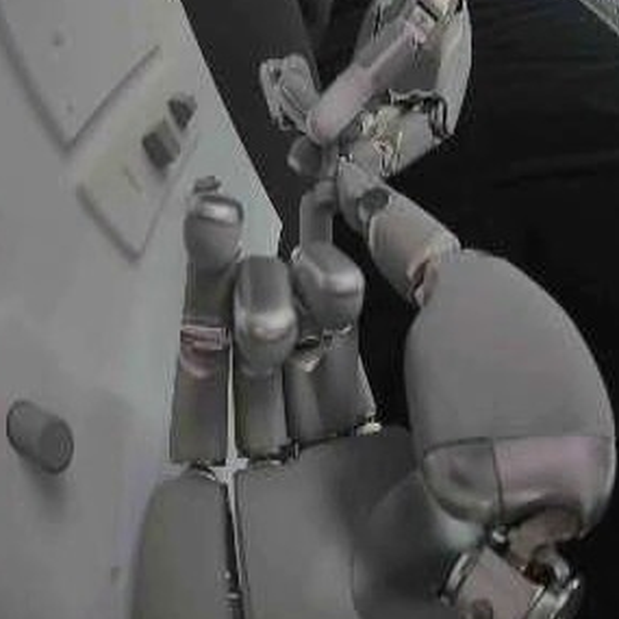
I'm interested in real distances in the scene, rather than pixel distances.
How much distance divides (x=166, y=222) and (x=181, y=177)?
0.035 metres

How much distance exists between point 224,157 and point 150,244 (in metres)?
0.118

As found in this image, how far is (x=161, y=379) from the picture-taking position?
0.188 meters

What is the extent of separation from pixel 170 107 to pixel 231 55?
0.434 feet

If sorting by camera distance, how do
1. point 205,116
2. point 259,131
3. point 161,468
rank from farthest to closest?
point 259,131
point 205,116
point 161,468

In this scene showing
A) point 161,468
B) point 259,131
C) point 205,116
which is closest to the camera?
point 161,468

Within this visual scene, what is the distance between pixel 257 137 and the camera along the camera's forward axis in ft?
1.080

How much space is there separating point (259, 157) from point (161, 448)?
27.2cm

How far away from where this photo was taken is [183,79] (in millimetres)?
204

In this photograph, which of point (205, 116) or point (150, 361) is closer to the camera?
point (150, 361)

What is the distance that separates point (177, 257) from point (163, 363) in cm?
6.2

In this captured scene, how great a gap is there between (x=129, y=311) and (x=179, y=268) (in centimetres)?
5.3

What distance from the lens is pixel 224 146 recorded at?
26.6 centimetres

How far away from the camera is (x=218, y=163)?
25.6cm

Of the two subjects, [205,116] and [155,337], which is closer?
[155,337]

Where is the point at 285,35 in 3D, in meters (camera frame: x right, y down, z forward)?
(-0.061, -0.366, 0.408)

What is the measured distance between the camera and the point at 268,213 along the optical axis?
0.349 meters

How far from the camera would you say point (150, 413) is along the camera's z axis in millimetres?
174

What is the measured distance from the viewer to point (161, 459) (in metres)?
0.176

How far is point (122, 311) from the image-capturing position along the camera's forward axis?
16.4 cm

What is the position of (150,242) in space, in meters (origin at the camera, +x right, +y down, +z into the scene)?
(-0.110, -0.033, 0.186)

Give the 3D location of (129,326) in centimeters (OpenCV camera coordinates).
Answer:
(-11.3, 1.1, 16.8)

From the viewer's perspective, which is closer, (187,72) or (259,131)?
(187,72)
